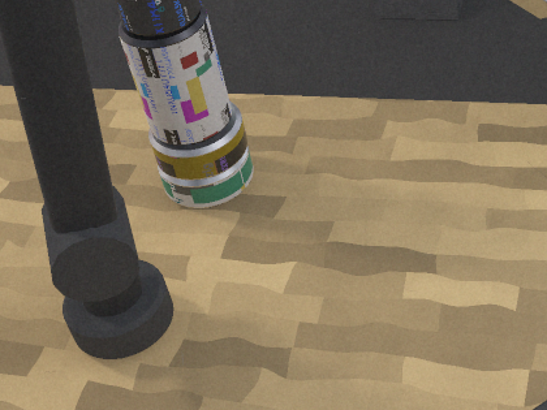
[INFO] the can at pixel column 180, row 82 range from camera (centimetres): 85
[INFO] estimated 3D distance, the can at pixel column 180, row 82 to the surface at column 130, row 288 (centimetres): 17
[INFO] the surface at column 310, row 154 camera depth (centimetres): 97
[INFO] deeper of the surface at column 146, row 246 and the surface at column 85, row 247: surface at column 146, row 246
[INFO] the surface at column 95, row 268 camera distance (centimetres): 76
[INFO] the surface at column 85, row 247–the surface at column 129, row 100 distance (centimetres): 36
[INFO] the surface at column 129, row 100 depth (centimetres): 108
